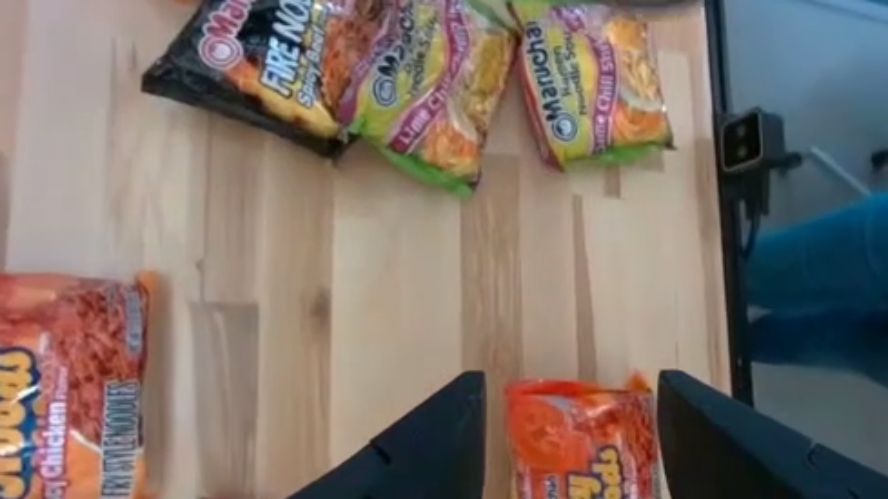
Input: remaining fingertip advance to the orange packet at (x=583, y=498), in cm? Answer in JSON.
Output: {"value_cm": 22}
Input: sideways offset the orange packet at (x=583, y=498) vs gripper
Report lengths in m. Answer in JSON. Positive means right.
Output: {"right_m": 0.03}
